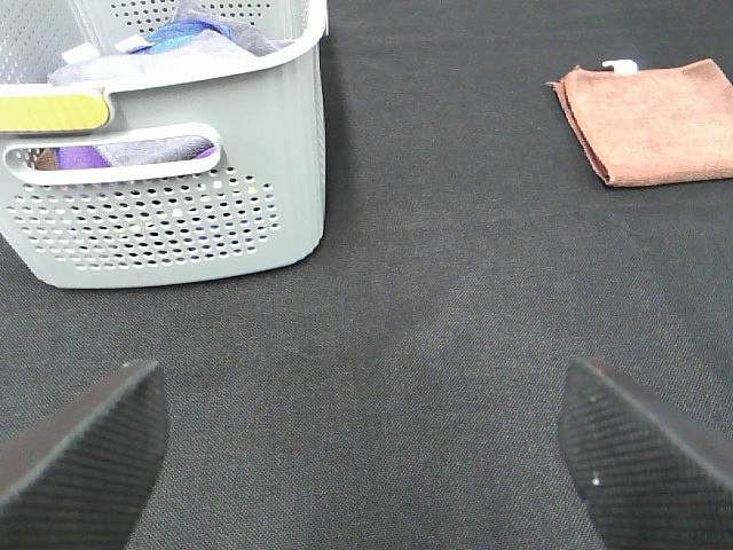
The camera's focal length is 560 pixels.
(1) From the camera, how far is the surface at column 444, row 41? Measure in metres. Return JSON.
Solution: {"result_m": 0.644}
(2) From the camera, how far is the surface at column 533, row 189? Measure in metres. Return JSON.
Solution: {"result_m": 0.489}
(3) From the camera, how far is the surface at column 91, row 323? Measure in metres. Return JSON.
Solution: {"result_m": 0.410}
